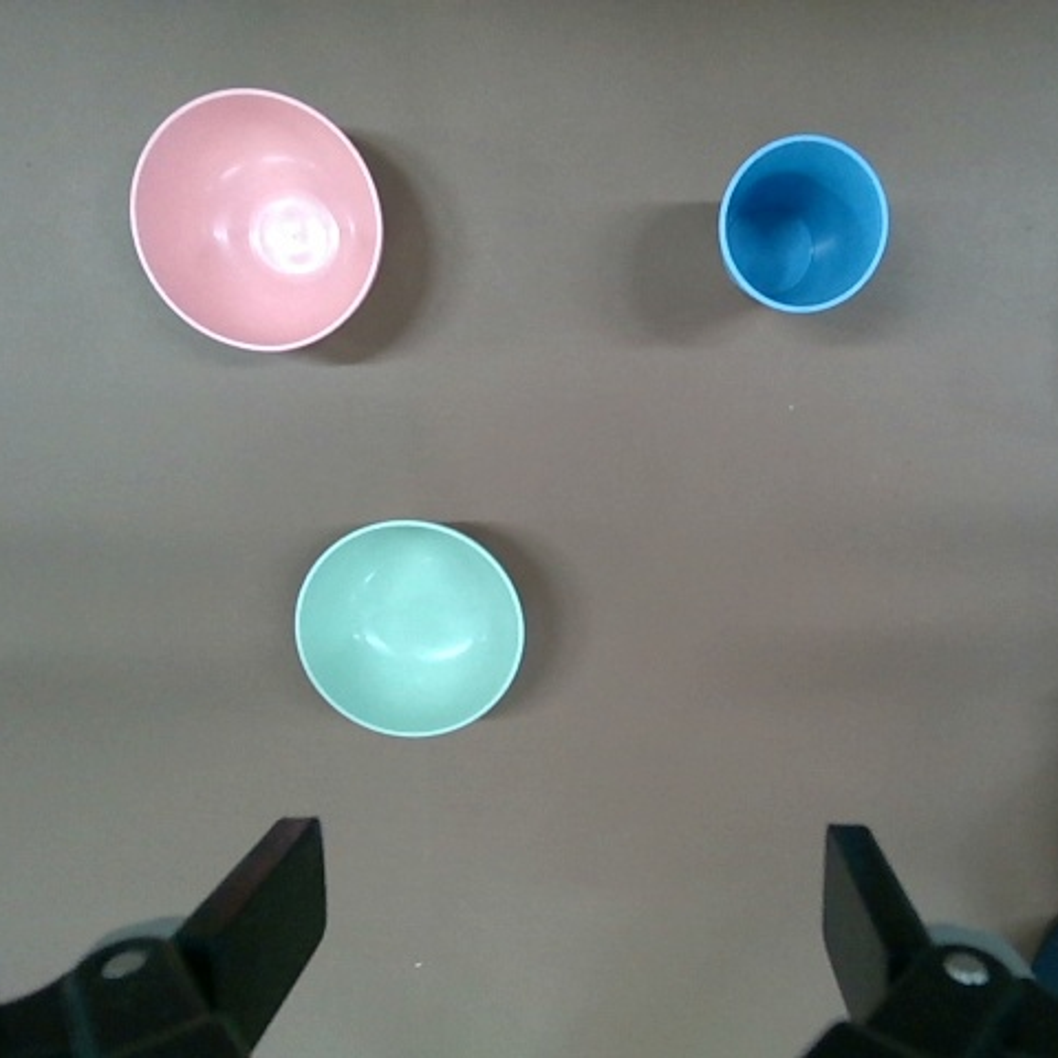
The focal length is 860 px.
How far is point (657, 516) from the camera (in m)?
0.547
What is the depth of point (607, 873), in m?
0.601
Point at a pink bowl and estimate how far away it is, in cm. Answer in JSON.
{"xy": [258, 219], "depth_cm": 49.6}
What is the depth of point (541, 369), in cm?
52.7
